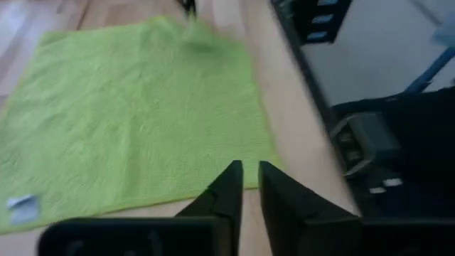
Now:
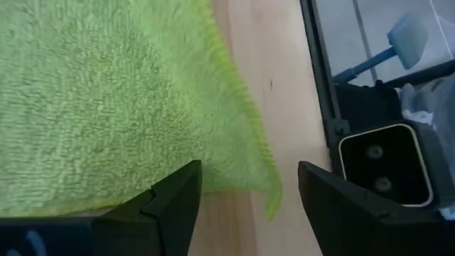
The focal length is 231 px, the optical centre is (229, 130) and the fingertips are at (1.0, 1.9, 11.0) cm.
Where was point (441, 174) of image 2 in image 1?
[378, 139]
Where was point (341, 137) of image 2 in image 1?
[332, 136]
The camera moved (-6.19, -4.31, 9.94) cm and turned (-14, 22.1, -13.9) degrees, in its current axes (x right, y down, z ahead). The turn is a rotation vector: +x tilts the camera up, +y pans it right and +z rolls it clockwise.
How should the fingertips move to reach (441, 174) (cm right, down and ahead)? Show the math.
In image 1: (378, 139)
Lens distortion: small
Without the rotation = (378, 139) rotated by (14, -22.1, 13.9) degrees = (275, 106)
Parallax in x = 275 − 441 = -166 px
Pixels from centre = 275 − 229 = 46 px
Depth = (focal length × move right − pixels from centre × move ahead) / parallax = (231 × (-6.19) − 46 × 9.94) / (-166) = (-1429.89 − 457.24) / (-166) = -1887.13 / (-166) = 11.4 cm
Right of the camera = (x − centre x) × depth / focal length = (441 − 229) × 11.4 / 231 = 10.5 cm
Down from the camera = (y − centre y) × depth / focal length = (174 − 130) × 11.4 / 231 = 2.2 cm
Offset = (right, down, depth) − fingertips = (10.5, 2.2, 11.4) − (1.0, 1.9, 11.0) = (9.5, 0.3, 0.4) cm
If I closed now, would that point be between the fingertips? no
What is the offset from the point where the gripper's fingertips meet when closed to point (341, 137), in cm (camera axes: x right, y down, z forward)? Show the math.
In image 1: (332, 136)
Lens distortion: small
Without the rotation = (332, 136) rotated by (14, -22.1, 13.9) degrees = (240, 93)
Parallax in x = 240 − 341 = -101 px
Pixels from centre = 240 − 229 = 11 px
Depth = (focal length × move right − pixels from centre × move ahead) / parallax = (231 × (-6.19) − 11 × 9.94) / (-101) = (-1429.89 − 109.34) / (-101) = -1539.23 / (-101) = 15.2 cm
Right of the camera = (x − centre x) × depth / focal length = (341 − 229) × 15.2 / 231 = 7.4 cm
Down from the camera = (y − centre y) × depth / focal length = (137 − 130) × 15.2 / 231 = 0.5 cm
Offset = (right, down, depth) − fingertips = (7.4, 0.5, 15.2) − (1.0, 1.9, 11.0) = (6.4, -1.4, 4.2) cm
If I closed now, would that point be between the fingertips? no
